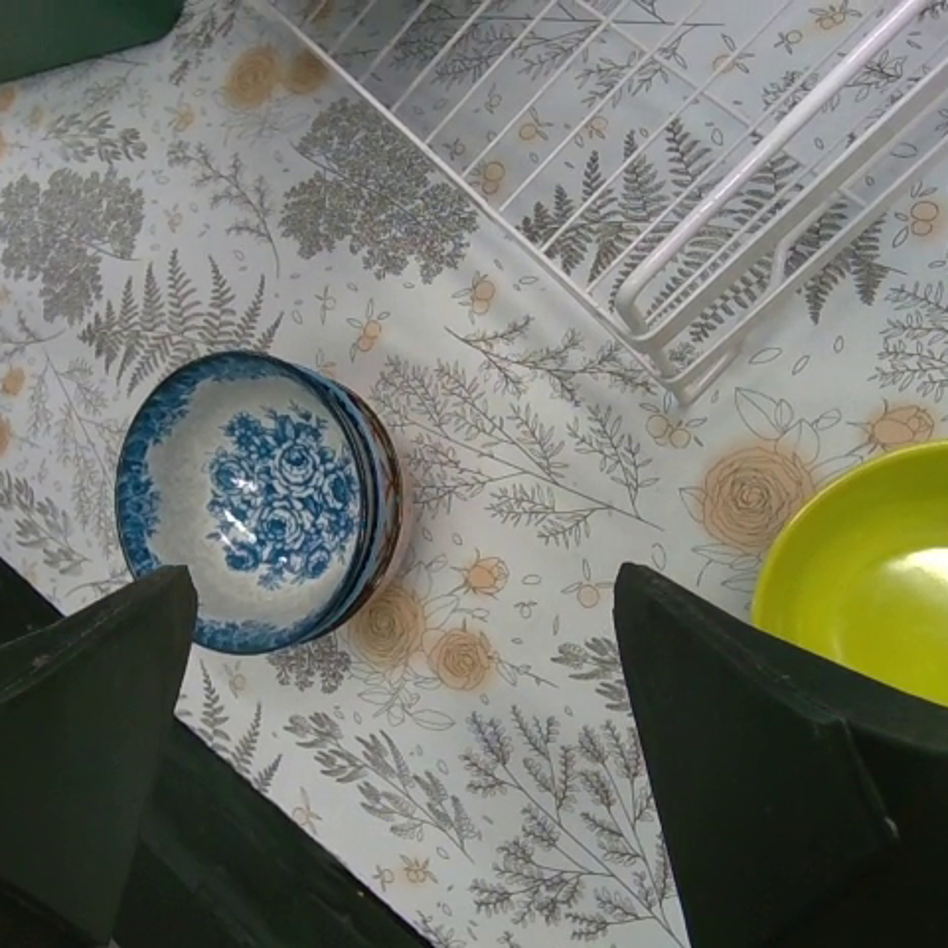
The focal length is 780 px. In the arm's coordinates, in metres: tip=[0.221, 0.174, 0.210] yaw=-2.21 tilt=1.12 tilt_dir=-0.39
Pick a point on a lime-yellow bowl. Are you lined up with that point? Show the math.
Lime-yellow bowl: at (923, 573)
Spot straight below the gripper: (619, 607)
Error right in the picture ≈ 0.104 m
Error up in the picture ≈ 0.009 m
Picture right, in the arm's axes = (cos(yaw), sin(yaw)) = (cos(-2.21), sin(-2.21)) = (-0.597, -0.803)
Picture up, in the arm's axes = (-sin(yaw), cos(yaw)) = (0.803, -0.597)
Move = error right × picture right + error up × picture up = 0.104 × (-0.597, -0.803) + 0.009 × (0.803, -0.597) = (-0.055, -0.089) m
Goal = tip + move = (0.221, 0.174) + (-0.055, -0.089) = (0.166, 0.085) m
Distance to move = √((-0.055)² + (-0.089)²) = 0.105 m
Lined up (within 0.02 m)? 0.105 ≥ 0.02, so no
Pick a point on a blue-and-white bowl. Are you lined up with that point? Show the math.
Blue-and-white bowl: at (261, 496)
Spot straight below the gripper: (619, 607)
Error right in the picture ≈ -0.149 m
Error up in the picture ≈ 0.049 m
Picture right, in the arm's axes = (cos(yaw), sin(yaw)) = (cos(-2.21), sin(-2.21)) = (-0.597, -0.803)
Picture up, in the arm's axes = (-sin(yaw), cos(yaw)) = (0.803, -0.597)
Move = error right × picture right + error up × picture up = -0.149 × (-0.597, -0.803) + 0.049 × (0.803, -0.597) = (0.128, 0.090) m
Goal = tip + move = (0.221, 0.174) + (0.128, 0.090) = (0.349, 0.264) m
Distance to move = √(0.128² + 0.090²) = 0.156 m
Lined up (within 0.02 m)? 0.156 ≥ 0.02, so no
